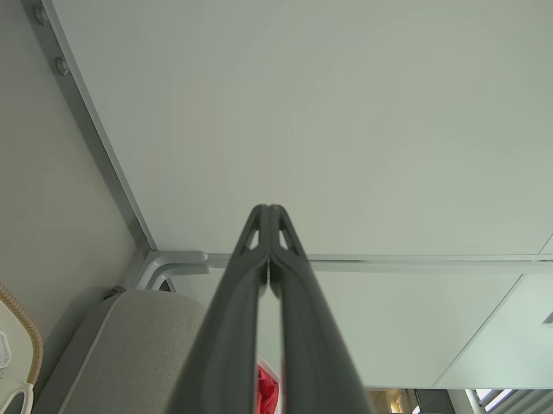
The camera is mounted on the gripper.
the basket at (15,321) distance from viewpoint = 352 mm
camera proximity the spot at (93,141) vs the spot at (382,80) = the spot at (382,80)
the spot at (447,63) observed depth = 501 mm
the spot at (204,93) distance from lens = 554 mm
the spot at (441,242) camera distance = 801 mm
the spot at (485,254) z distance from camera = 825 mm
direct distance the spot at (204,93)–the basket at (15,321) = 483 mm
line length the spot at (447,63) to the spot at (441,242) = 487 mm
